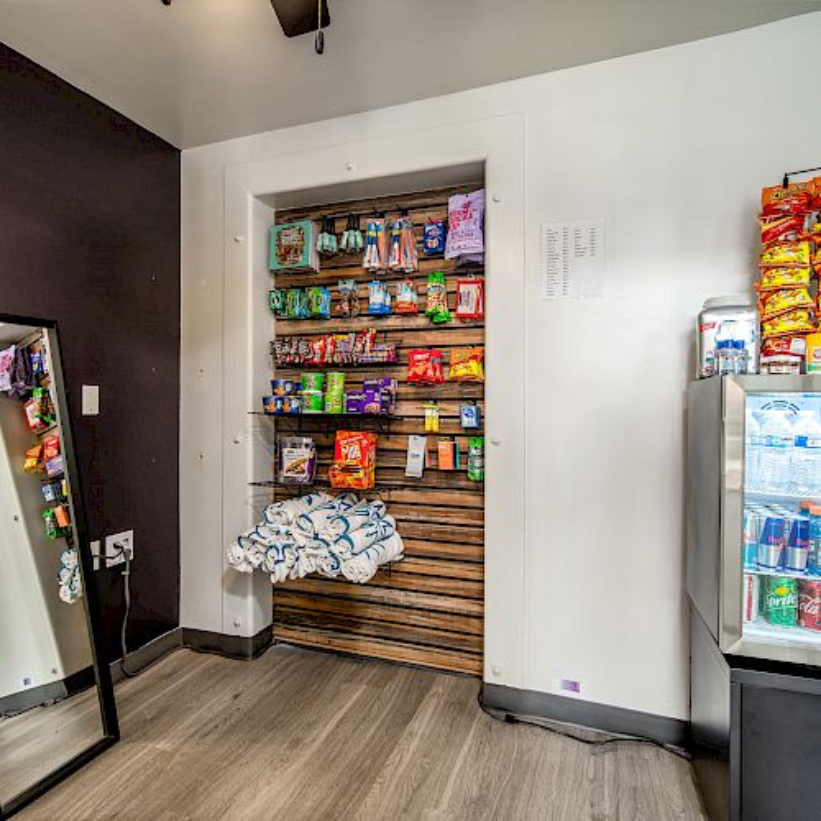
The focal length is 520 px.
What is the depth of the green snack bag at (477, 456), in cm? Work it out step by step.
Endpoints: (475, 436), (475, 482)
True size ~ 21.1 cm
Apparent size = 482 - 436 = 46 px
Distance = focal length * true size / apparent size = 520 * 21.1 / 46 = 238.5 cm
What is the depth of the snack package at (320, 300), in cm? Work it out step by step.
Endpoints: (319, 286), (319, 318)
True size ~ 16.4 cm
Apparent size = 318 - 286 = 32 px
Distance = focal length * true size / apparent size = 520 * 16.4 / 32 = 266.5 cm
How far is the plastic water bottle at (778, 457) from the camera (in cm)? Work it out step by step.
Endpoints: (779, 410), (772, 494)
True size ~ 25.2 cm
Apparent size = sqrt((779 - 772)**2 + (494 - 410)**2) = 84 px
Distance = focal length * true size / apparent size = 520 * 25.2 / 84 = 156.0 cm
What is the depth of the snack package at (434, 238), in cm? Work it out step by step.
Endpoints: (434, 220), (434, 256)
True size ~ 16.8 cm
Apparent size = 256 - 220 = 36 px
Distance = focal length * true size / apparent size = 520 * 16.8 / 36 = 242.7 cm
